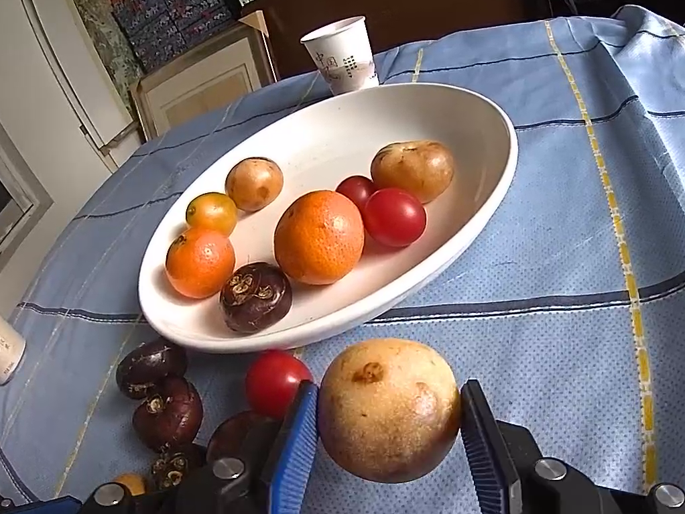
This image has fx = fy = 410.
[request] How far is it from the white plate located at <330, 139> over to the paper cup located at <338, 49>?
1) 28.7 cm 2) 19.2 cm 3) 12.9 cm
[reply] 3
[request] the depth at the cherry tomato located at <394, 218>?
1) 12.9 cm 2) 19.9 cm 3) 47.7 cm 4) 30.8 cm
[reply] 2
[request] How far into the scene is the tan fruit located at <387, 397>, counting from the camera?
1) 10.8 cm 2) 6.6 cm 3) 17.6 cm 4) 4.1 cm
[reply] 1
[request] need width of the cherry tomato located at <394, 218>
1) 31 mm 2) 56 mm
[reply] 1
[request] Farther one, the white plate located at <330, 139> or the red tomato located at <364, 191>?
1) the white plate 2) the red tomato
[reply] 1
